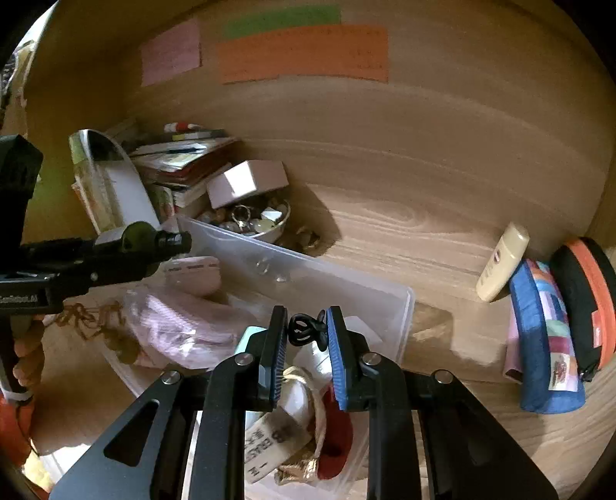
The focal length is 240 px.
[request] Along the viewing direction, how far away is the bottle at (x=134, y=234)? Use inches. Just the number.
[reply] 5.1
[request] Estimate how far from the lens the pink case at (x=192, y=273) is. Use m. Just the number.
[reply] 0.213
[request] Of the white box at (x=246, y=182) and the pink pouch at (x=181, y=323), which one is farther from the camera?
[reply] white box
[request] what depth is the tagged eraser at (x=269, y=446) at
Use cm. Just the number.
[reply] 8.2
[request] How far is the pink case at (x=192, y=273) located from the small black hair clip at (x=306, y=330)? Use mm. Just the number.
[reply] 146
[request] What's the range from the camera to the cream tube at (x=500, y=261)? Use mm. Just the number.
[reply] 196
